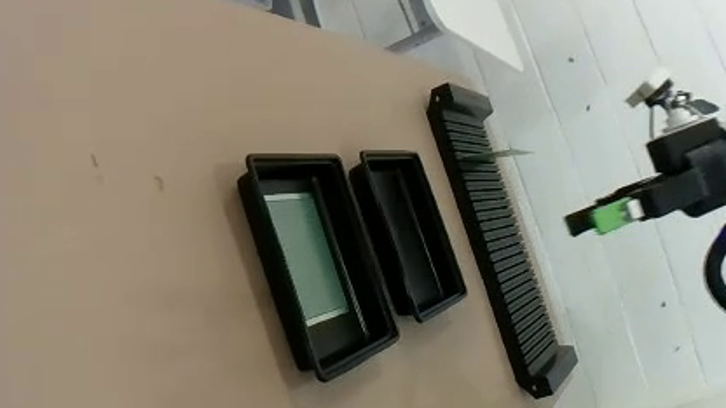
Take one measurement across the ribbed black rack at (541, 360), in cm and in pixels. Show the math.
Actual size ≈ 46.7 cm
Opposite edges: (449, 85), (554, 391)
Apparent size = √((554 - 449)² + (391 - 85)²) = 324 px
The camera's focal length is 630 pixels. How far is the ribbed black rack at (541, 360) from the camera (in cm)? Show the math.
Distance = focal length × actual size / apparent size = 630 × 46.7 / 324 = 90.8 cm
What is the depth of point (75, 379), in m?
0.32
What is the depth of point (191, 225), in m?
0.44
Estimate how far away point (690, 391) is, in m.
1.97
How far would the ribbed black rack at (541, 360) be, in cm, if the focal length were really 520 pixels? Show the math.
Distance = focal length × actual size / apparent size = 520 × 46.7 / 324 = 75.0 cm
